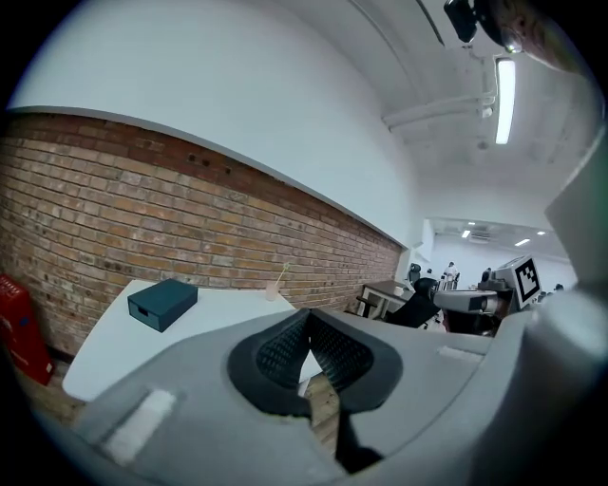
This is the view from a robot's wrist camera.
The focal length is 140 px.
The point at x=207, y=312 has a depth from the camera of 47.7 centimeters.
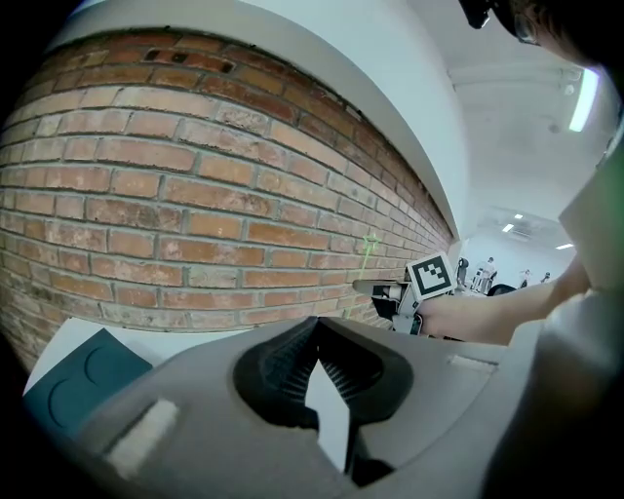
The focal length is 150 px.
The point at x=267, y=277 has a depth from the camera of 36.3 centimeters.
